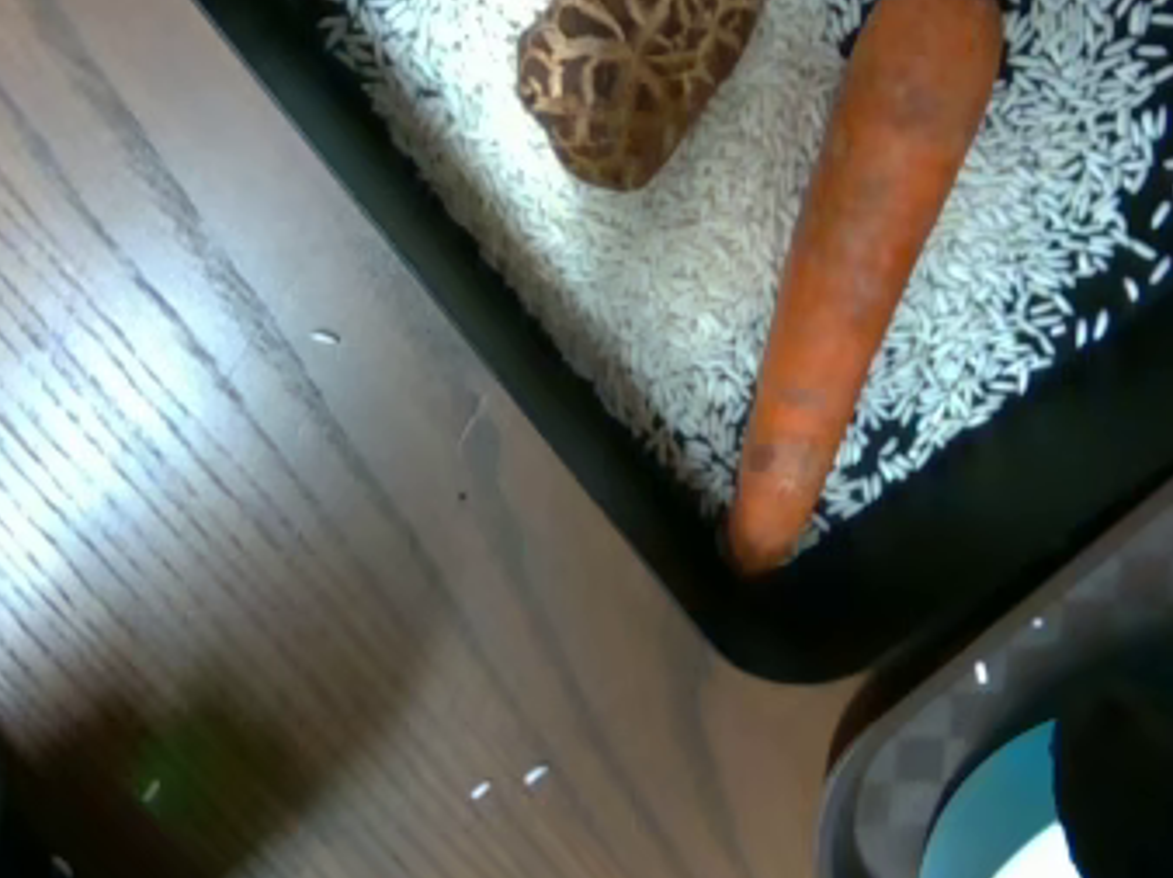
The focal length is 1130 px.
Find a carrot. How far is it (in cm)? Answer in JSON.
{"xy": [924, 53], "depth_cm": 21.5}
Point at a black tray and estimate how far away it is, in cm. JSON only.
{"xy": [924, 567], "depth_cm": 24.9}
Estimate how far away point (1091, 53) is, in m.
0.244
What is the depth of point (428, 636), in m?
0.275
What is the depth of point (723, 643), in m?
0.240
